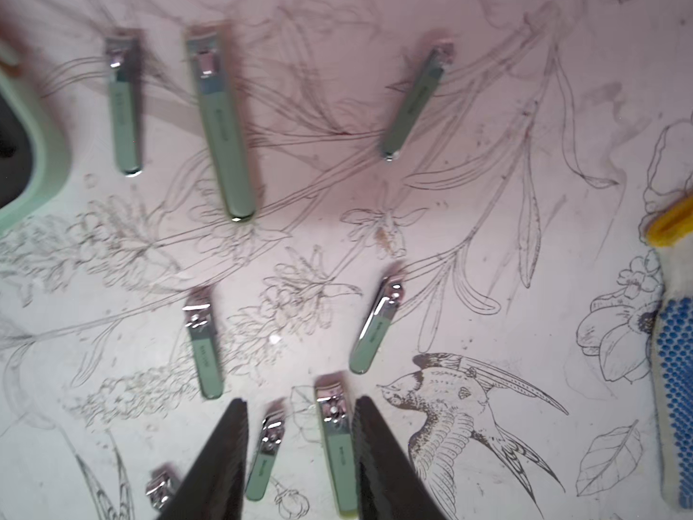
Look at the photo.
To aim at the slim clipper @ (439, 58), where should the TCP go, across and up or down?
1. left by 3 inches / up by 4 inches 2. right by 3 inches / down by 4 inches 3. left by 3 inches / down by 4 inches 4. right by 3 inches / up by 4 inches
4

